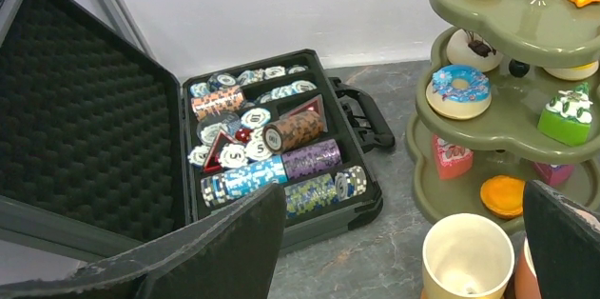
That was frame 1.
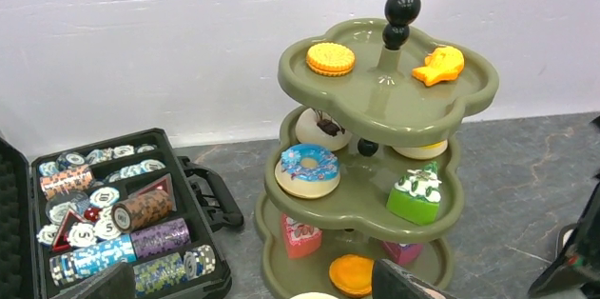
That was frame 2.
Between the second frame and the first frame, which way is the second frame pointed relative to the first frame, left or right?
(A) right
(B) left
A

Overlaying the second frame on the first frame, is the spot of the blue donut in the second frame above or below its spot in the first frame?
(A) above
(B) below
B

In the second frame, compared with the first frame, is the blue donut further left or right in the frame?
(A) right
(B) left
B

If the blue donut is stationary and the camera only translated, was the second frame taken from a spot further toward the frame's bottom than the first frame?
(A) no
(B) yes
A

